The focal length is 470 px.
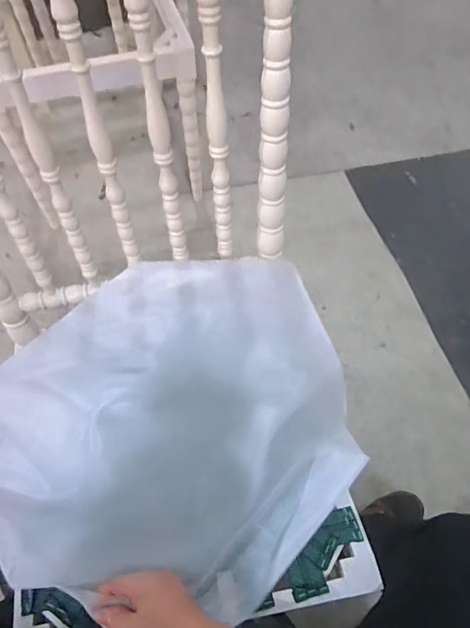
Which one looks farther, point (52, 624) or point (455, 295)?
point (455, 295)

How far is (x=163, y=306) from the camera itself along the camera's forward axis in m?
0.616

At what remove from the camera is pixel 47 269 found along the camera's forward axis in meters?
0.638

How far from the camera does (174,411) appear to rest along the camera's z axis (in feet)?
1.924

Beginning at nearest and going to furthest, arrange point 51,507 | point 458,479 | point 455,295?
point 51,507, point 458,479, point 455,295

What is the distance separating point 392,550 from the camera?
55.9cm

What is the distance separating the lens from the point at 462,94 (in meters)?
1.842

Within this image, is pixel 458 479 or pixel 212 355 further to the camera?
pixel 458 479

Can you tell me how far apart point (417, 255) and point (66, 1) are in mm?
1207

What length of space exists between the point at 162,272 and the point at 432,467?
79.1cm

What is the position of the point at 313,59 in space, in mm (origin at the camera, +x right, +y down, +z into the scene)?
(293, -920, 1966)

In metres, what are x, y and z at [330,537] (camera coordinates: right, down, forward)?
(0.127, 0.298, 0.577)

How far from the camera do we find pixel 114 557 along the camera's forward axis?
0.520 meters

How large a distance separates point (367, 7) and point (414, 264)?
4.496 feet

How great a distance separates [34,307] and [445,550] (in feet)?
2.066

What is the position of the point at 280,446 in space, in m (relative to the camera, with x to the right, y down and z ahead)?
(0.060, 0.182, 0.609)

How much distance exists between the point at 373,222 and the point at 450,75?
89.0 cm

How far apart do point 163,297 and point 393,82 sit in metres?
1.679

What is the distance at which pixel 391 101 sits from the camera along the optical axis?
1802 mm

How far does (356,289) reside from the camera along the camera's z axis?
131.5 cm

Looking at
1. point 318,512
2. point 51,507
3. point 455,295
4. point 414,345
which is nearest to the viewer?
point 51,507

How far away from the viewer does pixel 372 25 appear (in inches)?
86.73

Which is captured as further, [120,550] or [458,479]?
[458,479]
